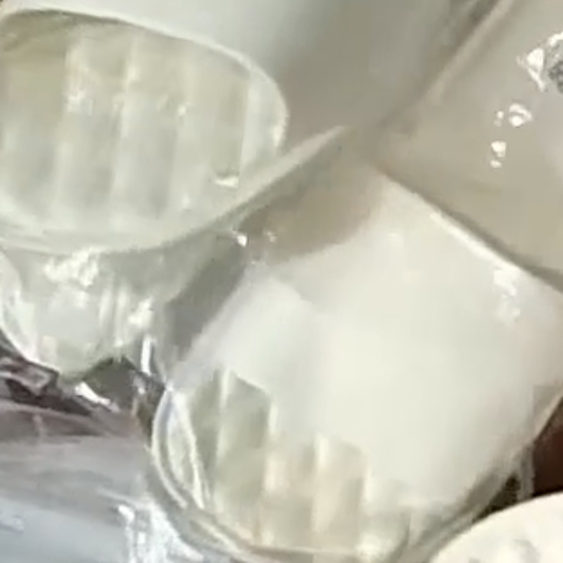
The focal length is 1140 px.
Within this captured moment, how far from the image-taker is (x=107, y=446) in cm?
36.8

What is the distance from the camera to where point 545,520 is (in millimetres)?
335

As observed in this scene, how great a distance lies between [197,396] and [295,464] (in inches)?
1.43

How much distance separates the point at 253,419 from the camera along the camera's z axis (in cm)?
36.2

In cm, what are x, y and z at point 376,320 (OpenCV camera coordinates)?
(2.8, 1.1, 33.2)

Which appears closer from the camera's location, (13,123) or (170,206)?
(170,206)

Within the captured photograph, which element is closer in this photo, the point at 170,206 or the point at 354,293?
the point at 170,206

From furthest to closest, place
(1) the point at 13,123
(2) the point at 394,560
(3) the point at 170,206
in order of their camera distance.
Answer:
(2) the point at 394,560, (1) the point at 13,123, (3) the point at 170,206

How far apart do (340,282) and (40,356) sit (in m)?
0.128

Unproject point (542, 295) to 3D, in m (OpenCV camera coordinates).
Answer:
(0.075, 0.004, 0.325)

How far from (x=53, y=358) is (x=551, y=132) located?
186 mm

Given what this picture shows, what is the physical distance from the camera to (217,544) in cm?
34.5

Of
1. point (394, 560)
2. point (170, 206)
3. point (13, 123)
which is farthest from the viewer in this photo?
point (394, 560)

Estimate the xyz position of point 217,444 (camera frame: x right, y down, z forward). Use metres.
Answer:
(-0.019, 0.049, 0.355)

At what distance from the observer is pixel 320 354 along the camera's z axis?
0.339 meters

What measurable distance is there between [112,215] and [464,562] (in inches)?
5.60

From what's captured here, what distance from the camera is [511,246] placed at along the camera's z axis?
0.356 meters

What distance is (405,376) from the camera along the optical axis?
0.336 m

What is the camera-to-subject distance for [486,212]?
1.163 feet

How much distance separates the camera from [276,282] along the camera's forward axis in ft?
1.091

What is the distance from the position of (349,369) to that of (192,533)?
0.065 metres

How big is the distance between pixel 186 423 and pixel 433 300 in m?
0.085

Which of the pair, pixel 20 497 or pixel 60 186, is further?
pixel 20 497
